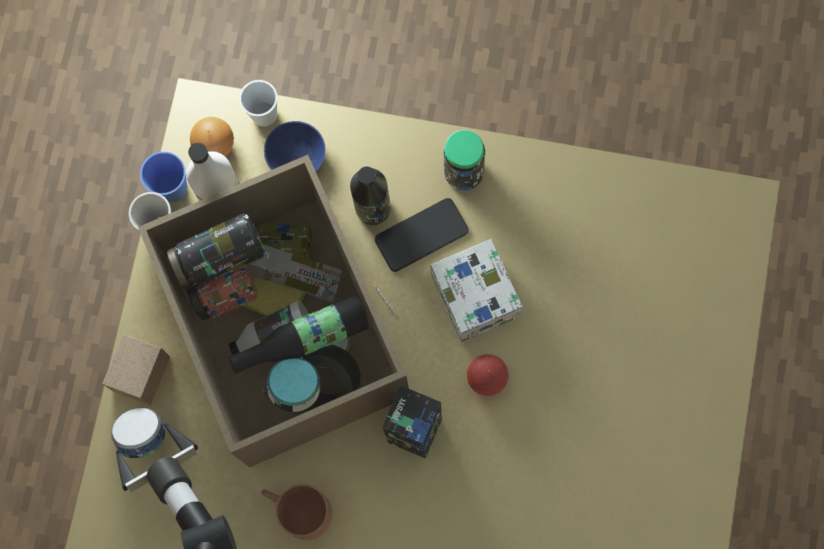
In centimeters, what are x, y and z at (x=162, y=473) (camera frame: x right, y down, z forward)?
(-39.8, 31.7, 234.9)

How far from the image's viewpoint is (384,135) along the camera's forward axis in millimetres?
2641

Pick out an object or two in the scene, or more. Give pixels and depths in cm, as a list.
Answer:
- bowl (293,144): 263.8 cm
- cup (259,102): 265.3 cm

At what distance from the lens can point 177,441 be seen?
242.0 cm

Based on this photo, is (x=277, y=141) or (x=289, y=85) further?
(x=289, y=85)

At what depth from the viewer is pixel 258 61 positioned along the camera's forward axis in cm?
336.6

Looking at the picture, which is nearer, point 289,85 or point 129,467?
point 129,467

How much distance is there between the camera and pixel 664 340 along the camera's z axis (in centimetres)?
253.9

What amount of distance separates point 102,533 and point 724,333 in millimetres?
1116

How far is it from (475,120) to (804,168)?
0.738m

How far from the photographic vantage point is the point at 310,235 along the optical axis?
2.570m

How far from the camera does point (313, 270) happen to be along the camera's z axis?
2.499 m

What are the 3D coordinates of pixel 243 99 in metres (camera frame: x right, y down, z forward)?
(-0.297, -0.307, 2.590)

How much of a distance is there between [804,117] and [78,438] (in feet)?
5.748

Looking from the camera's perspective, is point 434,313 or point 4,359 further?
point 4,359

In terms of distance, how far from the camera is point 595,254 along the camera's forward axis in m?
2.579

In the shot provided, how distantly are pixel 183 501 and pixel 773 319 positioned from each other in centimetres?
146.6

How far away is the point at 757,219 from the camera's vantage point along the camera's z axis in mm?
2585
